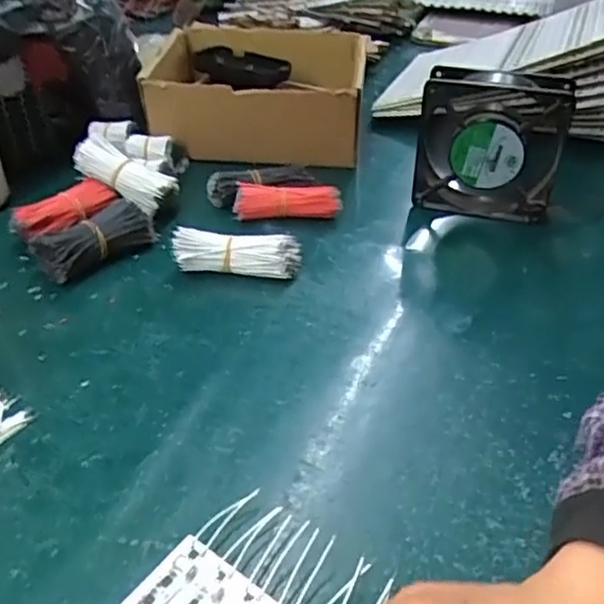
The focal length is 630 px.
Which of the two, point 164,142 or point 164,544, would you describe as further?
point 164,142

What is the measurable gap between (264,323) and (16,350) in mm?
173

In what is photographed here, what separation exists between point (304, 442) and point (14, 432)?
17.4 cm

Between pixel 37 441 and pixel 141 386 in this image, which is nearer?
pixel 37 441

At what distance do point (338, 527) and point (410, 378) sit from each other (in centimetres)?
12.1

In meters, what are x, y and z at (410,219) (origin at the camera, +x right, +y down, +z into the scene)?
(0.103, -0.079, 0.597)

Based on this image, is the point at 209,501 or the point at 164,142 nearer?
the point at 209,501

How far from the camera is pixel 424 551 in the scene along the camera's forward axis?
0.314 meters

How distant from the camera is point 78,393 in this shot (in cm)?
41.0

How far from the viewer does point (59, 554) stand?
31.6 cm

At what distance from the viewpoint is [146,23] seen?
3.897 feet

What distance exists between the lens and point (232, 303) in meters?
0.484

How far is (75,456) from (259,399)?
114 millimetres

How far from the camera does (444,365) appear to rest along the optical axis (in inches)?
16.58

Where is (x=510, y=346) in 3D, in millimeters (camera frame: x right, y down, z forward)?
(144, 31, 433)

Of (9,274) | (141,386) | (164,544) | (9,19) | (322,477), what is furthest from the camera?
(9,19)

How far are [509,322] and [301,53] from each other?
489 mm

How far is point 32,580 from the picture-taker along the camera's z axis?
11.91 inches

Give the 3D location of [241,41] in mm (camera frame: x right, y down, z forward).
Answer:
(-75, -320, 771)

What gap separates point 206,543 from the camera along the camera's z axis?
1.036 feet

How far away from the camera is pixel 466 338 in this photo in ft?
1.451

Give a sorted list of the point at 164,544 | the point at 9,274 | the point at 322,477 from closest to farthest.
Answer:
the point at 164,544 → the point at 322,477 → the point at 9,274

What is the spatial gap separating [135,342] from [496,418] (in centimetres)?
25.0
